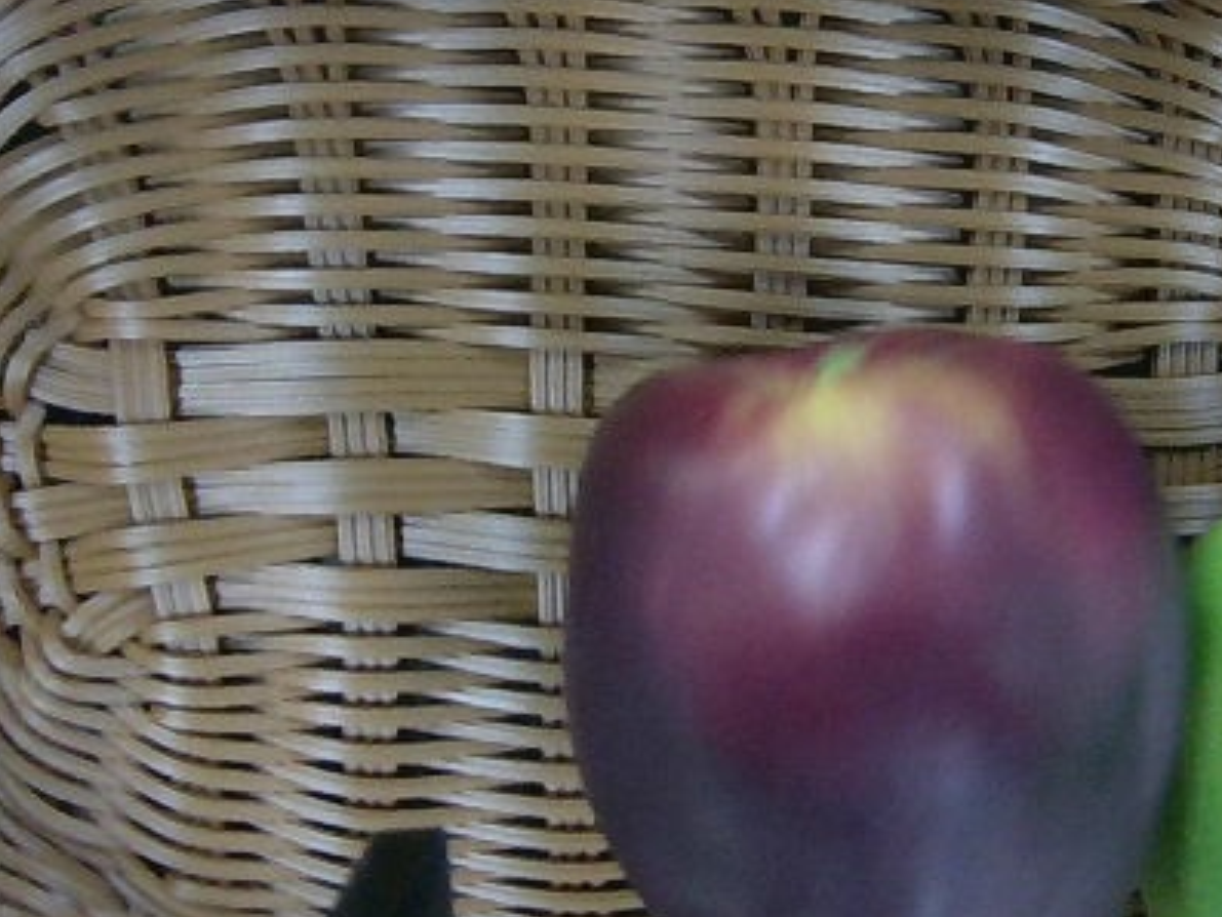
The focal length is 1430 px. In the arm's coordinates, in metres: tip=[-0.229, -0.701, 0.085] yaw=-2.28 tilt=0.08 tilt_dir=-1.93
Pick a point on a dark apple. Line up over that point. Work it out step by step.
Dark apple: at (878, 601)
Going straight down, the gripper lands at: (870, 831)
Gap right in the picture ≈ 0.001 m
Gap up in the picture ≈ 0.028 m
Picture right, in the arm's axes = (cos(yaw), sin(yaw)) = (cos(-2.28), sin(-2.28)) = (-0.651, -0.759)
Picture up, in the arm's axes = (-sin(yaw), cos(yaw)) = (0.759, -0.651)
Move = gap right × picture right + gap up × picture up = 0.001 × (-0.651, -0.759) + 0.028 × (0.759, -0.651) = (0.021, -0.019) m
New position = tip + move = (-0.229, -0.701) + (0.021, -0.019) = (-0.208, -0.720) m
Length of the move = √(0.021² + (-0.019)²) = 0.028 m
Already lined up (within 0.02 m)? 0.028 ≥ 0.02, so no
